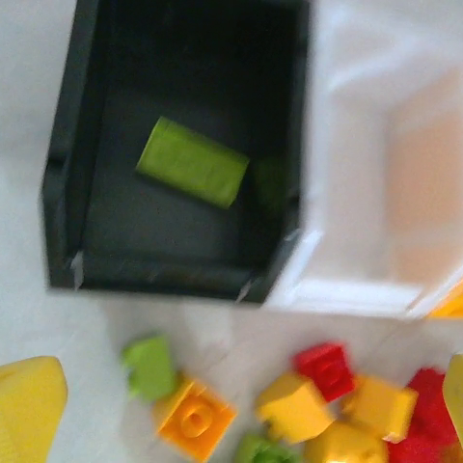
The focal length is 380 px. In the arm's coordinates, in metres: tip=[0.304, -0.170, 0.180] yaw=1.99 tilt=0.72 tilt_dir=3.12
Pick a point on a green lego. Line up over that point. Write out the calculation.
Green lego: at (152, 380)
Spot straight below the gripper: (162, 332)
Gap right in the image ≈ -0.008 m
Gap up in the image ≈ -0.024 m
Image right, in the arm's axes = (cos(yaw), sin(yaw)) = (cos(1.99), sin(1.99)) = (-0.407, 0.913)
Image up, in the arm's axes = (-sin(yaw), cos(yaw)) = (-0.913, -0.407)
Move = gap right × image right + gap up × image up = -0.008 × (-0.407, 0.913) + (-0.024) × (-0.913, -0.407) = (0.025, 0.002) m
Goal = tip + move = (0.304, -0.170) + (0.025, 0.002) = (0.329, -0.168) m
Length of the move = √(0.025² + 0.002²) = 0.025 m
Lined up before moving (within 0.02 m)? 0.025 ≥ 0.02, so no
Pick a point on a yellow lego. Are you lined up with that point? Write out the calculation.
Yellow lego: at (293, 407)
Spot straight below the gripper: (162, 332)
Gap right in the image ≈ 0.076 m
Gap up in the image ≈ -0.045 m
Image right, in the arm's axes = (cos(yaw), sin(yaw)) = (cos(1.99), sin(1.99)) = (-0.407, 0.913)
Image up, in the arm's axes = (-sin(yaw), cos(yaw)) = (-0.913, -0.407)
Move = gap right × image right + gap up × image up = 0.076 × (-0.407, 0.913) + (-0.045) × (-0.913, -0.407) = (0.010, 0.088) m
Goal = tip + move = (0.304, -0.170) + (0.010, 0.088) = (0.314, -0.082) m
Length of the move = √(0.010² + 0.088²) = 0.089 m
Lined up (within 0.02 m)? 0.089 ≥ 0.02, so no
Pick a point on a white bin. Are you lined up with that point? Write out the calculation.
White bin: at (393, 236)
Spot straight below the gripper: (162, 332)
Gap right in the image ≈ 0.168 m
Gap up in the image ≈ 0.067 m
Image right, in the arm's axes = (cos(yaw), sin(yaw)) = (cos(1.99), sin(1.99)) = (-0.407, 0.913)
Image up, in the arm's axes = (-sin(yaw), cos(yaw)) = (-0.913, -0.407)
Move = gap right × image right + gap up × image up = 0.168 × (-0.407, 0.913) + 0.067 × (-0.913, -0.407) = (-0.130, 0.126) m
Goal = tip + move = (0.304, -0.170) + (-0.130, 0.126) = (0.174, -0.044) m
Length of the move = √((-0.130)² + 0.126²) = 0.181 m
Lined up (within 0.02 m)? 0.181 ≥ 0.02, so no
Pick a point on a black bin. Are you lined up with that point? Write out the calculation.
Black bin: at (216, 67)
Spot straight below the gripper: (162, 332)
Gap right in the image ≈ 0.029 m
Gap up in the image ≈ 0.185 m
Image right, in the arm's axes = (cos(yaw), sin(yaw)) = (cos(1.99), sin(1.99)) = (-0.407, 0.913)
Image up, in the arm's axes = (-sin(yaw), cos(yaw)) = (-0.913, -0.407)
Move = gap right × image right + gap up × image up = 0.029 × (-0.407, 0.913) + 0.185 × (-0.913, -0.407) = (-0.181, -0.049) m
Goal = tip + move = (0.304, -0.170) + (-0.181, -0.049) = (0.123, -0.219) m
Length of the move = √((-0.181)² + (-0.049)²) = 0.188 m
Lined up (within 0.02 m)? 0.188 ≥ 0.02, so no
